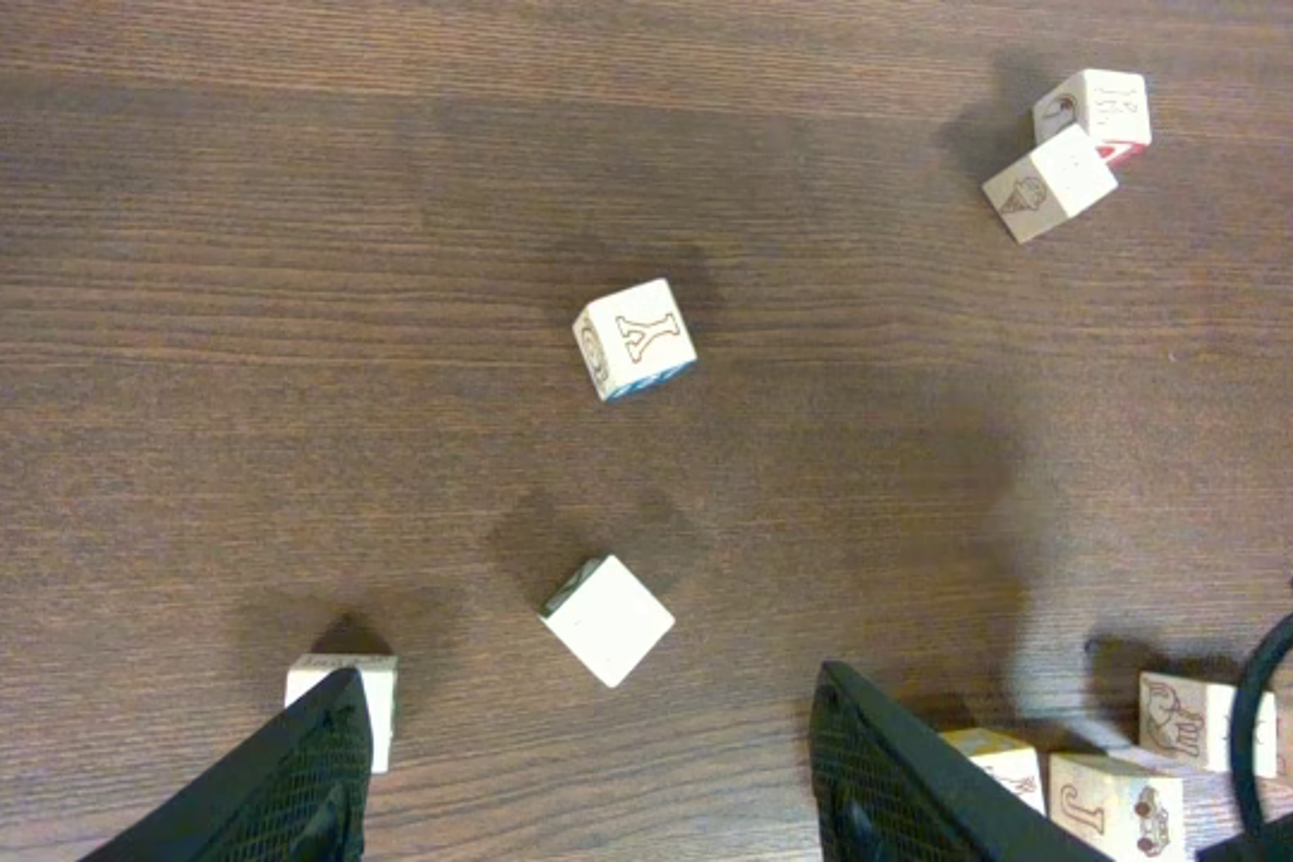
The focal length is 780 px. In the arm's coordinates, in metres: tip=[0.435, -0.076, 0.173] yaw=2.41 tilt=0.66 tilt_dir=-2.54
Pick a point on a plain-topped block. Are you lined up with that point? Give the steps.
Plain-topped block: pixel (1054, 183)
Where the gripper would land if lowered vertically: (500, 621)
Offset right in the picture ≈ 0.210 m
Offset up in the picture ≈ 0.169 m
Picture right, in the arm's axes = (cos(yaw), sin(yaw)) = (cos(2.41), sin(2.41)) = (-0.744, 0.668)
Picture up, in the arm's axes = (-sin(yaw), cos(yaw)) = (-0.668, -0.744)
Move = offset right · picture right + offset up · picture up = 0.210 · (-0.744, 0.668) + 0.169 · (-0.668, -0.744) = (-0.269, 0.015) m
Goal = tip + move = (0.435, -0.076) + (-0.269, 0.015) = (0.166, -0.061) m
Length of the move = √((-0.269)² + 0.015²) = 0.269 m
Lined up (within 0.02 m)? 0.269 ≥ 0.02, so no
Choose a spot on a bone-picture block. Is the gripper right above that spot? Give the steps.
Bone-picture block: pixel (1117, 803)
Where the gripper would land if lowered vertically: (500, 621)
Offset right in the picture ≈ 0.222 m
Offset up in the picture ≈ -0.065 m
Picture right, in the arm's axes = (cos(yaw), sin(yaw)) = (cos(2.41), sin(2.41)) = (-0.744, 0.668)
Picture up, in the arm's axes = (-sin(yaw), cos(yaw)) = (-0.668, -0.744)
Move = offset right · picture right + offset up · picture up = 0.222 · (-0.744, 0.668) + (-0.065) · (-0.668, -0.744) = (-0.122, 0.197) m
Goal = tip + move = (0.435, -0.076) + (-0.122, 0.197) = (0.313, 0.121) m
Length of the move = √((-0.122)² + 0.197²) = 0.232 m
Lined up (within 0.02 m)? 0.232 ≥ 0.02, so no
